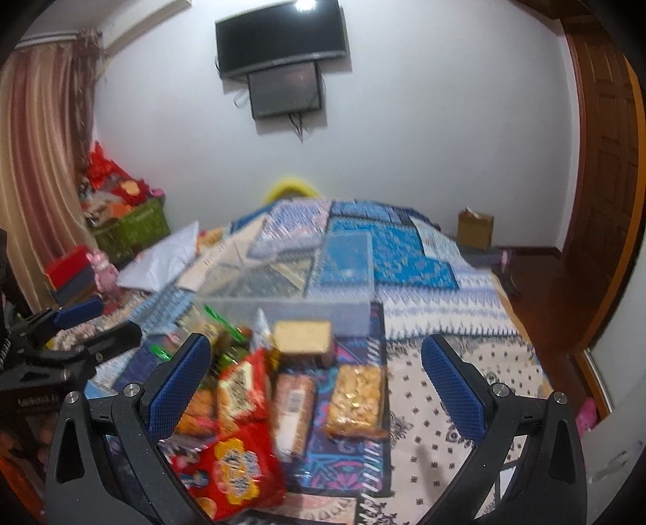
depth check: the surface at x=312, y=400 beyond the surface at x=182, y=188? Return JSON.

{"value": false}

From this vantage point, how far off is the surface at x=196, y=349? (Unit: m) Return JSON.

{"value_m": 0.093}

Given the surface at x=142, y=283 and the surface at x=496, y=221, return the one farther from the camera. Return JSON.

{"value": "surface at x=496, y=221"}

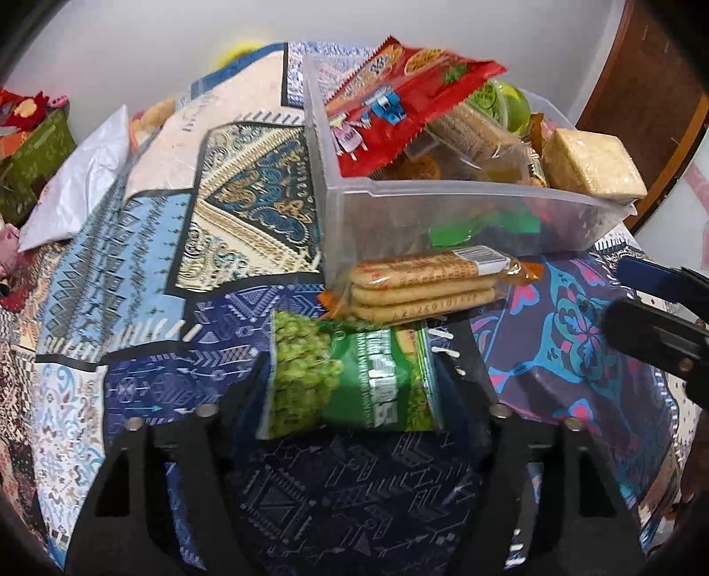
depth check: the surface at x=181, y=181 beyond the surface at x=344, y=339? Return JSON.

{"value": true}

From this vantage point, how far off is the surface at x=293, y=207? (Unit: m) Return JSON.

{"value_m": 0.174}

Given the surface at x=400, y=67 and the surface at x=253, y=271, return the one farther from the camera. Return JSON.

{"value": "surface at x=253, y=271"}

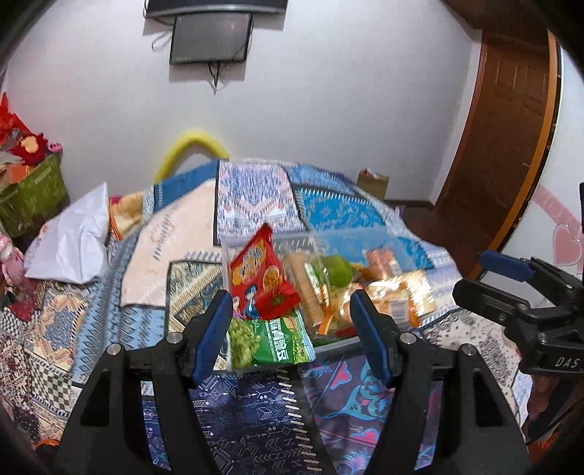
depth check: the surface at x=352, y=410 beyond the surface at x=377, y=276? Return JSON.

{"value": false}

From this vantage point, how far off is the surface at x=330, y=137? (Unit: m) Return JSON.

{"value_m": 1.328}

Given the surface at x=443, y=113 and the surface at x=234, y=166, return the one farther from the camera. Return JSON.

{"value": "surface at x=443, y=113"}

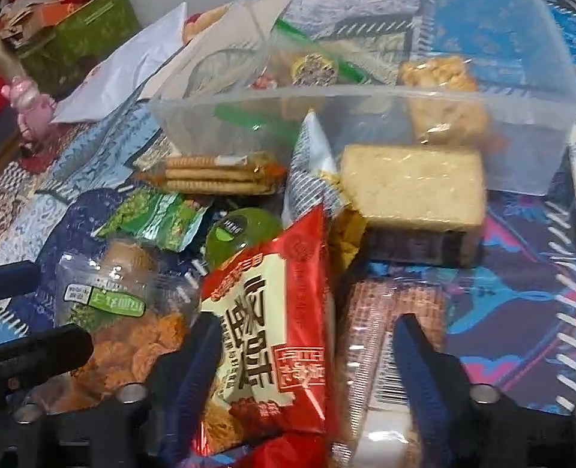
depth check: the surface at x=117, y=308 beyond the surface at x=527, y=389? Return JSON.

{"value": true}

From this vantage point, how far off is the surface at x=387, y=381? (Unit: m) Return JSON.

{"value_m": 0.119}

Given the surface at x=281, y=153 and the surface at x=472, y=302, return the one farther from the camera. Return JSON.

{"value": "surface at x=281, y=153"}

